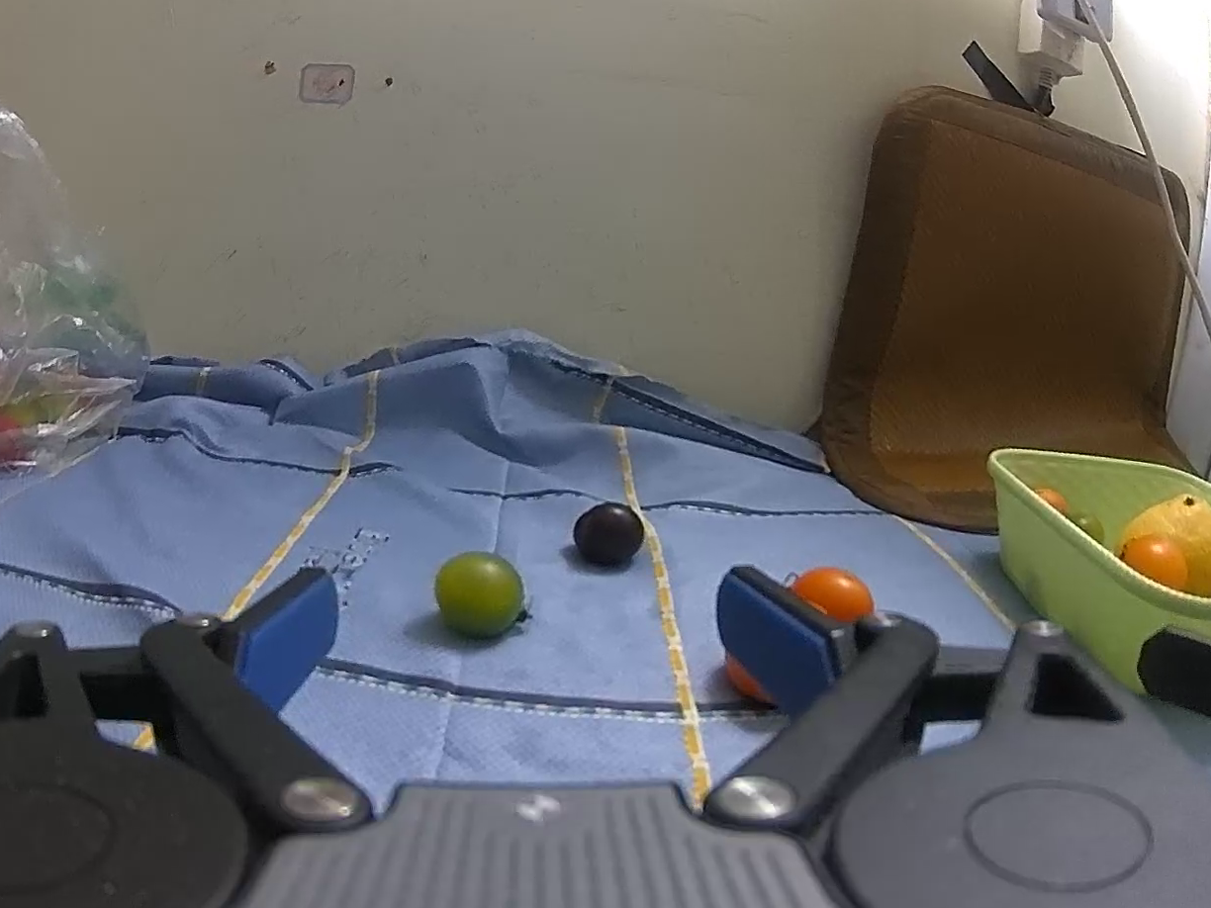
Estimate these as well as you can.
- Width of the green fruit at (478, 587) greater than 5 cm?
- nope
- How far from the camera would you say the green fruit at (478, 587) is (cm)?
- roughly 24.5 cm
